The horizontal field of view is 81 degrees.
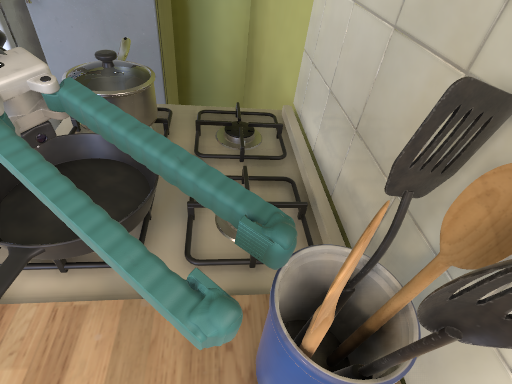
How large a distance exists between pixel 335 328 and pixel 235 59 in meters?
2.236

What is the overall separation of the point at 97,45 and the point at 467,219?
1.846m

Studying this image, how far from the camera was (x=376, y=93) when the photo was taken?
1.407ft

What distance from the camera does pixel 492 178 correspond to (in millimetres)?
189

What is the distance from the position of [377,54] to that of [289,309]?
36.9 cm

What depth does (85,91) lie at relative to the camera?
0.289 metres

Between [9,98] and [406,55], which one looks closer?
[9,98]

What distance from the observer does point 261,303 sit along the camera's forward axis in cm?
41.6

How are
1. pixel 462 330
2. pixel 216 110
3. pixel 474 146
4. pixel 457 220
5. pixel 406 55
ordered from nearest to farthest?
pixel 462 330 < pixel 457 220 < pixel 474 146 < pixel 406 55 < pixel 216 110

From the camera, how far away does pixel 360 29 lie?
0.478 metres

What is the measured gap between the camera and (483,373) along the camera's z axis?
0.255 m

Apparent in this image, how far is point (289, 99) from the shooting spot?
0.950 m

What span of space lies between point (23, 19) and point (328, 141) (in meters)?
1.757

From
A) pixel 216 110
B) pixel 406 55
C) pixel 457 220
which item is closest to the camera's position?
pixel 457 220

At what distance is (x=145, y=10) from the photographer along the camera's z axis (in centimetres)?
148.0

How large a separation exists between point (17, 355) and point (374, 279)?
401mm

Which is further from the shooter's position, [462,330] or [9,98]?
[9,98]

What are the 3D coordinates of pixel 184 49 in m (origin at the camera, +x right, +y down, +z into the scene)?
(-0.520, -1.036, 2.181)

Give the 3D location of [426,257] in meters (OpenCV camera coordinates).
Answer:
(0.185, 0.071, 0.325)

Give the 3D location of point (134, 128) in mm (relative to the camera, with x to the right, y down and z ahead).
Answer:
(-109, -57, 270)

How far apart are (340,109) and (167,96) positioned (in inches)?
61.11

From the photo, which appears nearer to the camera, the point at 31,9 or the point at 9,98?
the point at 9,98

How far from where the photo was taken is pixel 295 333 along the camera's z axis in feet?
1.247
